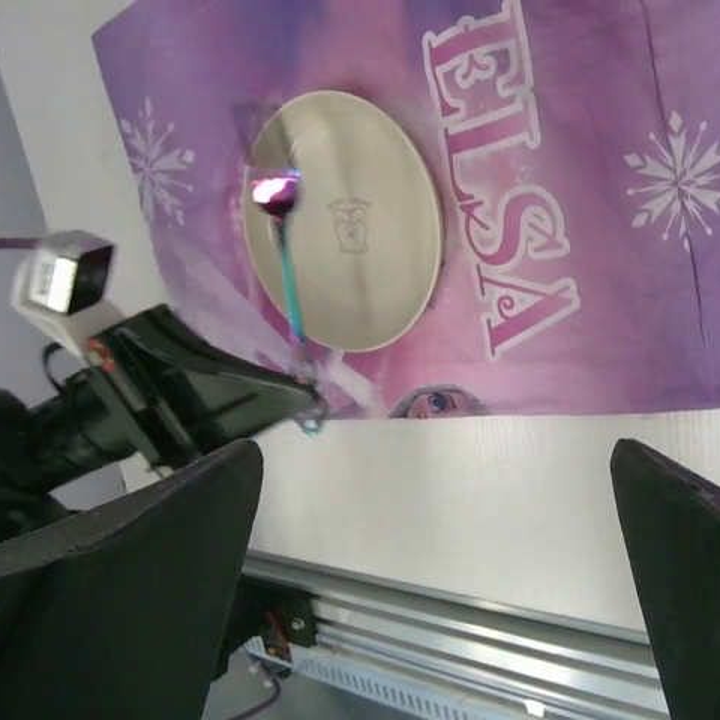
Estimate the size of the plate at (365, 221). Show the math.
Real size ≈ 19.0 cm
Opposite edges: (315, 93), (396, 338)
Size in pixels = sqrt((396 - 315)^2 + (338 - 93)^2) = 258 px
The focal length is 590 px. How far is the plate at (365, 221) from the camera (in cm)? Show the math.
Depth = focal length * real size / size in pixels = 590 * 19.0 / 258 = 43.4 cm
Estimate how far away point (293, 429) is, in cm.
58.5
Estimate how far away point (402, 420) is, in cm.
50.8
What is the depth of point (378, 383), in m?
0.504
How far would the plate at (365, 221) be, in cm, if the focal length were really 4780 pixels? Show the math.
Depth = focal length * real size / size in pixels = 4780 * 19.0 / 258 = 352.0 cm
